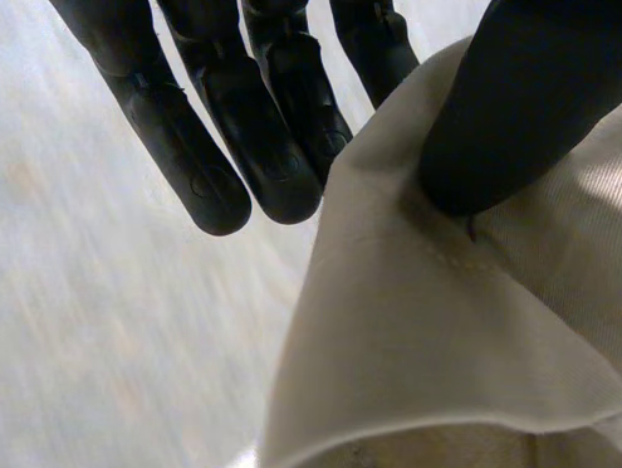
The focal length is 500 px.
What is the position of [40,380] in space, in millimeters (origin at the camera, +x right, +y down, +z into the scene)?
(-278, 151, 527)

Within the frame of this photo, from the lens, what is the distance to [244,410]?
1.935 feet

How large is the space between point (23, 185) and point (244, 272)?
0.797 feet

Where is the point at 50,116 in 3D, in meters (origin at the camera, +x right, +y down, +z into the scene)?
(-0.266, -0.121, 0.520)

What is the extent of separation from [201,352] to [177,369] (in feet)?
0.101

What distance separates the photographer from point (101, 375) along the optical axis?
543 mm

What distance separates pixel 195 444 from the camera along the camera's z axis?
0.574m

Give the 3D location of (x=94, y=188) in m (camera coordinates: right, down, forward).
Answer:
(-0.227, -0.049, 0.535)

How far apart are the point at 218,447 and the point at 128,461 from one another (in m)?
0.096

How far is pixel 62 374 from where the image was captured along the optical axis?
533mm

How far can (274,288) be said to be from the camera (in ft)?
1.956

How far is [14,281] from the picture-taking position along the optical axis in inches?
20.32

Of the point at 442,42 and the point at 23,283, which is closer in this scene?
the point at 23,283

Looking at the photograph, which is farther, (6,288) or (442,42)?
(442,42)

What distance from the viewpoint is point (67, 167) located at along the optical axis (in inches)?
20.71

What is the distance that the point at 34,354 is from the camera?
1.720ft

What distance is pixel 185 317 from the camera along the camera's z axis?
0.567 metres

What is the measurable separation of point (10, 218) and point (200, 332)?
0.226m

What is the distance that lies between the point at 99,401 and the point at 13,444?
0.087 metres

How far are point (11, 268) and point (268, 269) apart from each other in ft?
0.861
